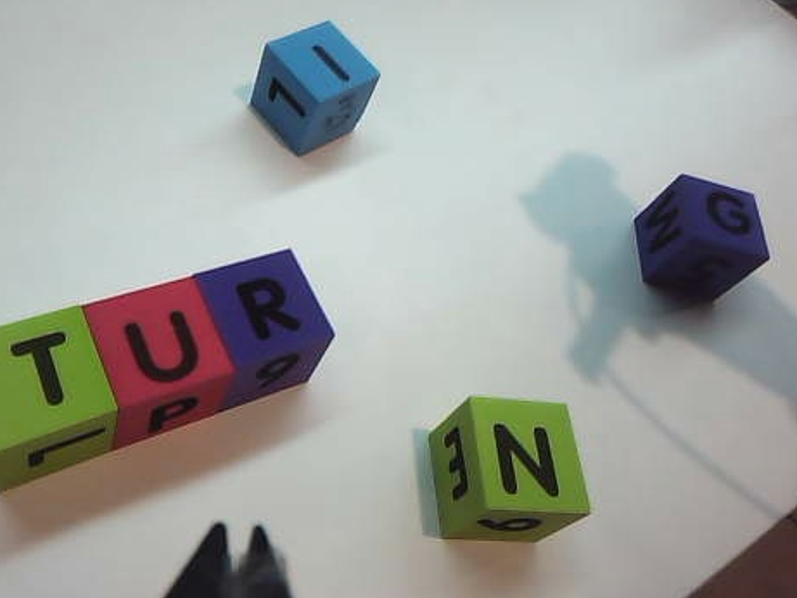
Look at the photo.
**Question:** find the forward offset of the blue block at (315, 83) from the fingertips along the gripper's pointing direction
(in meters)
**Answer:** Roughly 0.373 m ahead of the tips.

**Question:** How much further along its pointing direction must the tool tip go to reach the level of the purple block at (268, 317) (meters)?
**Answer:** Approximately 0.230 m.

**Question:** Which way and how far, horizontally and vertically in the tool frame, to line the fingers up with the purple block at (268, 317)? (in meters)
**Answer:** It's 0.013 m left and 0.123 m down.

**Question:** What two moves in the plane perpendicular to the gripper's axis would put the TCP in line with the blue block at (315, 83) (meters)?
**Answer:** It's 0.008 m right and 0.059 m down.

